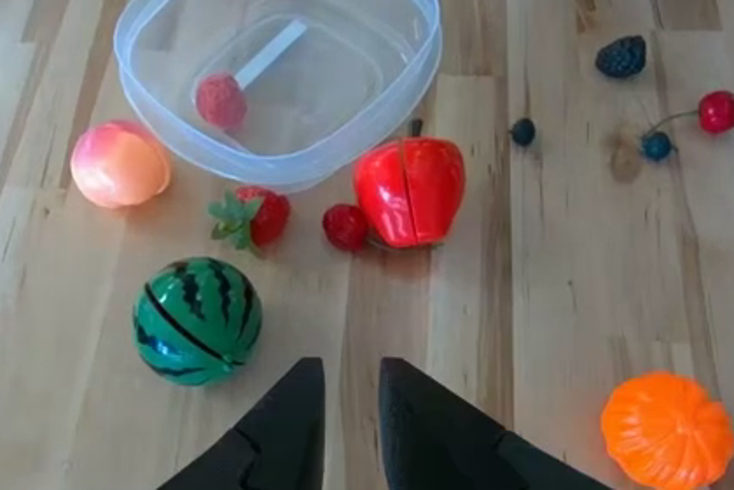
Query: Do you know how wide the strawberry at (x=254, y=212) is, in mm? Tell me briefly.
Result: Width-wise, the strawberry at (x=254, y=212) comes in at 38 millimetres.
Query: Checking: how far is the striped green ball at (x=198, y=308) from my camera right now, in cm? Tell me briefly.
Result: From the lens, the striped green ball at (x=198, y=308) is about 25.1 centimetres away.
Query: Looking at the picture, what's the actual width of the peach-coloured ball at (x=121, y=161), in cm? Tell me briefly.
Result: To fit around the peach-coloured ball at (x=121, y=161), the fingers should spread 5.2 centimetres.
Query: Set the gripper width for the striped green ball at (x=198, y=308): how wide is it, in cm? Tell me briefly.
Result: The span of the striped green ball at (x=198, y=308) from edge to edge is 5.8 centimetres.
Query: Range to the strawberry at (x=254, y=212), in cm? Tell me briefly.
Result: The z-distance from the camera to the strawberry at (x=254, y=212) is 30.3 centimetres.
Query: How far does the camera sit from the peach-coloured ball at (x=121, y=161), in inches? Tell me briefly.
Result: The peach-coloured ball at (x=121, y=161) sits 12.2 inches from the camera.
